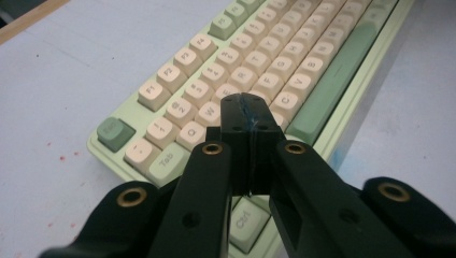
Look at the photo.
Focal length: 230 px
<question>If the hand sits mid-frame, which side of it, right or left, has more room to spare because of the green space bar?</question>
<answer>Left.</answer>
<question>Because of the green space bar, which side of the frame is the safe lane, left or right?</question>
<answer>Left.</answer>
